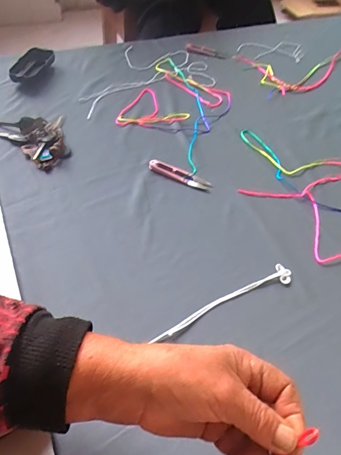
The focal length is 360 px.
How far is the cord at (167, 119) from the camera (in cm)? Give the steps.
Edge pixels: (115, 119), (196, 172)
Actual span ~ 18.0 cm
Span in pixels = sqrt((196 - 115)**2 + (172 - 119)**2) = 97 px
Distance = focal length * actual span / span in pixels = 360 * 18.0 / 97 = 66.8 cm
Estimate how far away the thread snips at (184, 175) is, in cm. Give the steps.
Edge pixels: (148, 162), (210, 188)
Actual span ~ 10.2 cm
Span in pixels = sqrt((210 - 148)**2 + (188 - 162)**2) = 67 px
Distance = focal length * actual span / span in pixels = 360 * 10.2 / 67 = 54.8 cm
